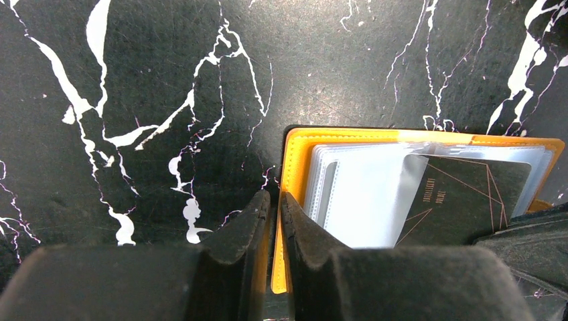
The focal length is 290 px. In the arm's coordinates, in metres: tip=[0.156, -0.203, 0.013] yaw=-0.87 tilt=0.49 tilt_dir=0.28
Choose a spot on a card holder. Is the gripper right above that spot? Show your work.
Card holder: at (295, 154)
Going straight down, the gripper lands at: (273, 195)
Error right in the picture ≈ 0.010 m
Error up in the picture ≈ 0.024 m
Picture right, in the arm's axes = (cos(yaw), sin(yaw)) = (cos(-0.87), sin(-0.87)) = (0.645, -0.764)
Picture up, in the arm's axes = (-sin(yaw), cos(yaw)) = (0.764, 0.645)
Move = error right × picture right + error up × picture up = 0.010 × (0.645, -0.764) + 0.024 × (0.764, 0.645) = (0.025, 0.008) m
Goal = tip + move = (0.156, -0.203) + (0.025, 0.008) = (0.181, -0.195) m
Distance to move = √(0.025² + 0.008²) = 0.026 m
Lined up (within 0.02 m)? 0.026 ≥ 0.02, so no
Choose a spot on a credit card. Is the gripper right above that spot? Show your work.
Credit card: at (462, 200)
Going straight down, the gripper lands at: (273, 195)
Error right in the picture ≈ 0.094 m
Error up in the picture ≈ 0.001 m
Picture right, in the arm's axes = (cos(yaw), sin(yaw)) = (cos(-0.87), sin(-0.87)) = (0.645, -0.764)
Picture up, in the arm's axes = (-sin(yaw), cos(yaw)) = (0.764, 0.645)
Move = error right × picture right + error up × picture up = 0.094 × (0.645, -0.764) + 0.001 × (0.764, 0.645) = (0.061, -0.071) m
Goal = tip + move = (0.156, -0.203) + (0.061, -0.071) = (0.217, -0.274) m
Distance to move = √(0.061² + (-0.071)²) = 0.094 m
Lined up (within 0.02 m)? 0.094 ≥ 0.02, so no
